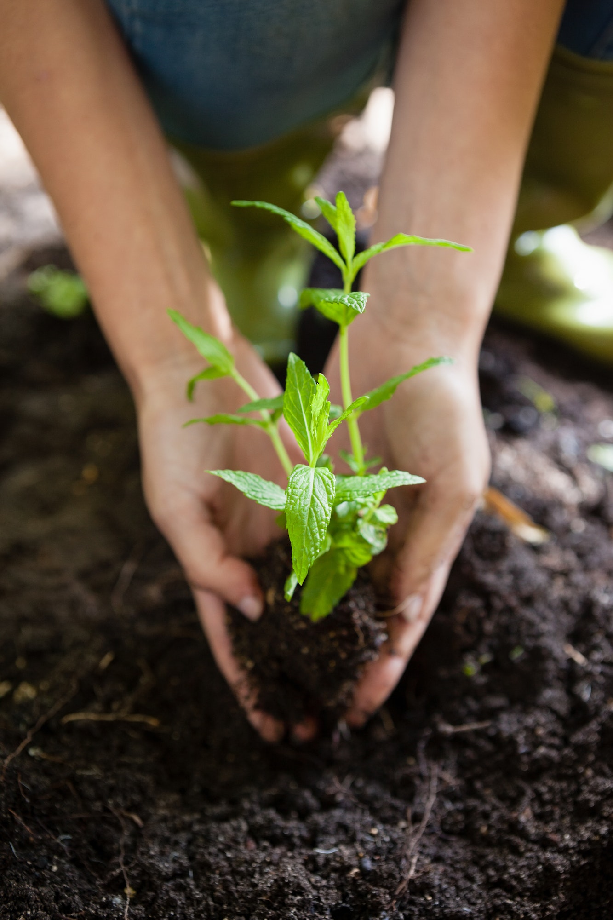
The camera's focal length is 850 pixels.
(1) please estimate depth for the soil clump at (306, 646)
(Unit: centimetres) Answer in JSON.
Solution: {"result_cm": 35}
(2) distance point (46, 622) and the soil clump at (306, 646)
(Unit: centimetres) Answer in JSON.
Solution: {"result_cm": 15}
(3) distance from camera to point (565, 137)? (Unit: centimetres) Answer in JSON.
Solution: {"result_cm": 52}
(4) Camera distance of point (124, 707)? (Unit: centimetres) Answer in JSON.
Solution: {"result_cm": 39}
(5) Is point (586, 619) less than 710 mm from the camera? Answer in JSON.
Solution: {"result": true}
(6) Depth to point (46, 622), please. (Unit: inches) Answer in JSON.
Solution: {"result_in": 17}
